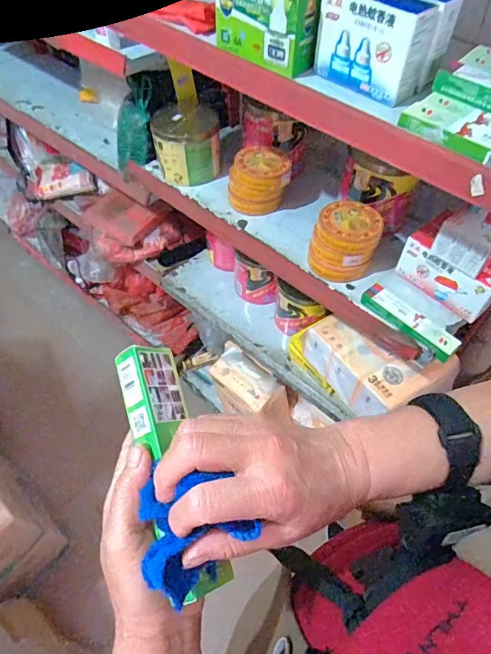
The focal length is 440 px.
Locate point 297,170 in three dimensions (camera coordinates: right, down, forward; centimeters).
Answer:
(10.9, -32.0, 90.5)

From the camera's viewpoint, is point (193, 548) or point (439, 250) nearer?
point (193, 548)

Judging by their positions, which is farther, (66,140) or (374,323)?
(66,140)

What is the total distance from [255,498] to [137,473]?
8.8 cm

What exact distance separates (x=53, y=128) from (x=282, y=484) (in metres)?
1.290

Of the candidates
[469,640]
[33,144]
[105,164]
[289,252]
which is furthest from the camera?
[33,144]

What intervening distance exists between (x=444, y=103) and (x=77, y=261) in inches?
48.65

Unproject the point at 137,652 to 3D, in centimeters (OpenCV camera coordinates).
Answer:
(-6.6, 20.1, 26.8)

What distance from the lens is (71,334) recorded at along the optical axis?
1.683 m

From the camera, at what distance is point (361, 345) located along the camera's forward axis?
876mm

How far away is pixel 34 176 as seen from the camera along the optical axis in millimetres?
1499

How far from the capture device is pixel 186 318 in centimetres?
150.2

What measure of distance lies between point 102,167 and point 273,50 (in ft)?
2.286

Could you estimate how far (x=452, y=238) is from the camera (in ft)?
2.116

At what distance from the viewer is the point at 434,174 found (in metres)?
0.491

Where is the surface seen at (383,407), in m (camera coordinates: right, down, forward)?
(0.260, 0.151, 0.808)

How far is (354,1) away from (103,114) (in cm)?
94.0

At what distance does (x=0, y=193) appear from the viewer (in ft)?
6.079

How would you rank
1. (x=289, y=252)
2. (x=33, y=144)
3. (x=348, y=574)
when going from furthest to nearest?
(x=33, y=144) > (x=289, y=252) > (x=348, y=574)

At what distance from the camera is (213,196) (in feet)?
3.007

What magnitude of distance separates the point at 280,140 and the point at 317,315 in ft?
1.257

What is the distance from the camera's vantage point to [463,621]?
8.92 inches

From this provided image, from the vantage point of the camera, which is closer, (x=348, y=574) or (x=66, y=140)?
(x=348, y=574)
